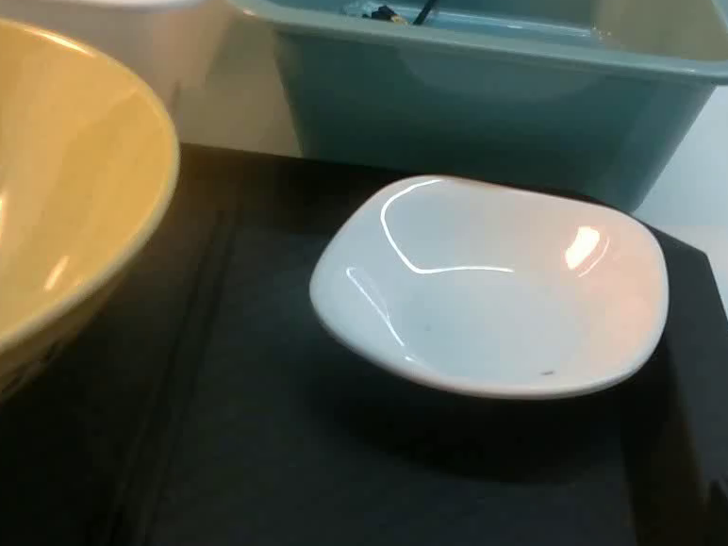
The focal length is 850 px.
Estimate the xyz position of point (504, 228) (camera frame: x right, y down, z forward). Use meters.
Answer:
(0.059, -0.019, 0.358)

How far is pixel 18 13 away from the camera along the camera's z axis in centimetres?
38.1

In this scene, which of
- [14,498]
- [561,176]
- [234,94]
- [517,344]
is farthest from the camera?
[234,94]

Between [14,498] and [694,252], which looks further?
[694,252]

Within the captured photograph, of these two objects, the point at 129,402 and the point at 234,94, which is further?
the point at 234,94

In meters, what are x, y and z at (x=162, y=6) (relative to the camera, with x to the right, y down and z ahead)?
(-0.080, -0.107, 0.364)

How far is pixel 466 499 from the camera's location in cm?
27.2

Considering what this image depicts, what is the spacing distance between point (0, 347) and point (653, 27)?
396 mm

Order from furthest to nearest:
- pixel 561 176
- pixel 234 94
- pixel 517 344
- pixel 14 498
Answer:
pixel 234 94, pixel 561 176, pixel 517 344, pixel 14 498

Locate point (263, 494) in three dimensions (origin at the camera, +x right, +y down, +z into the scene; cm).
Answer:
(-3.1, 7.0, 27.4)

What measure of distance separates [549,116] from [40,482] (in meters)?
0.240

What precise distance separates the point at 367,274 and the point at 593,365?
0.092 meters

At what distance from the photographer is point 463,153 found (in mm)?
393

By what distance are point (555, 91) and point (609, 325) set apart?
105 millimetres

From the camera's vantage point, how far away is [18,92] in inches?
13.01

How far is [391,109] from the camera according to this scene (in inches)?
15.00

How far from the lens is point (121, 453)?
11.28 inches

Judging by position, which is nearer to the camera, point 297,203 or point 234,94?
point 297,203

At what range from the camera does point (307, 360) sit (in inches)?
12.66

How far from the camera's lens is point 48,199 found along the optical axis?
32.8cm

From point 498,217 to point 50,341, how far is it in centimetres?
19.0

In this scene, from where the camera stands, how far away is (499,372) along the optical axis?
0.309 meters

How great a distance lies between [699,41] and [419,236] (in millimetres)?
171
